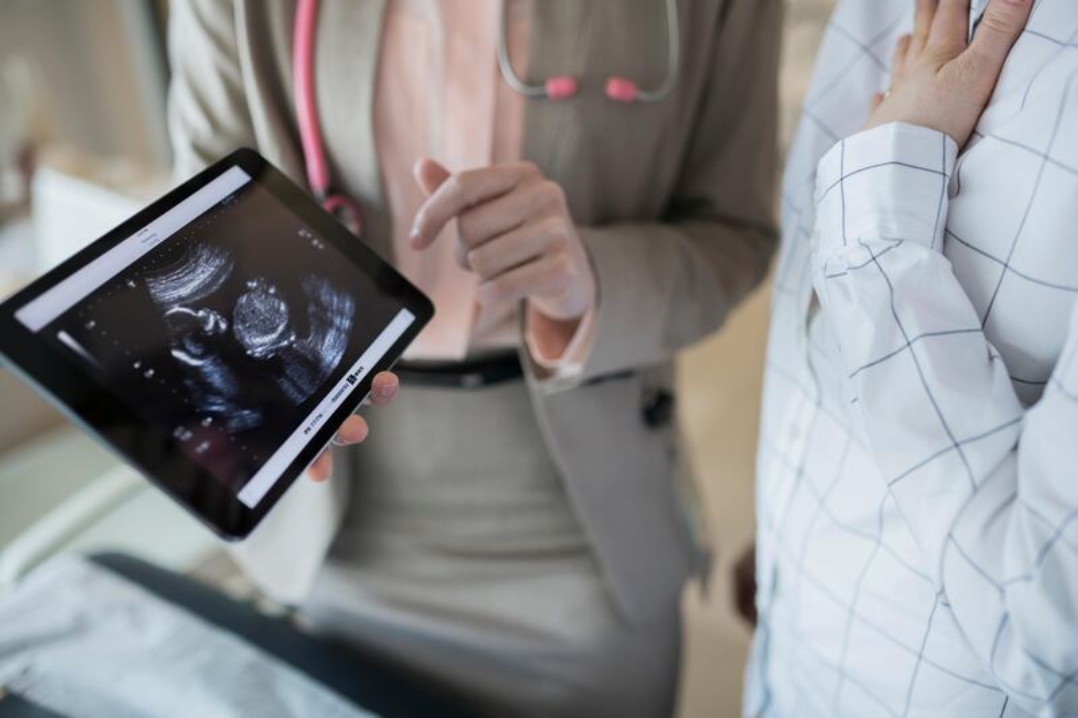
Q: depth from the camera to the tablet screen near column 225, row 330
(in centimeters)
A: 61.6cm.
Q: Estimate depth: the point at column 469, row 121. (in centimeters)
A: 78.8cm.
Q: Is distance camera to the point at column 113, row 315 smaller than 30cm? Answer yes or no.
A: No.
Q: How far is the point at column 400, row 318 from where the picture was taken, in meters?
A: 0.687m.
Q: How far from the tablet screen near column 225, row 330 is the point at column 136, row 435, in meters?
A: 0.077m.
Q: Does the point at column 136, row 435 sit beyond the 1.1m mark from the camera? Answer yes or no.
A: No.
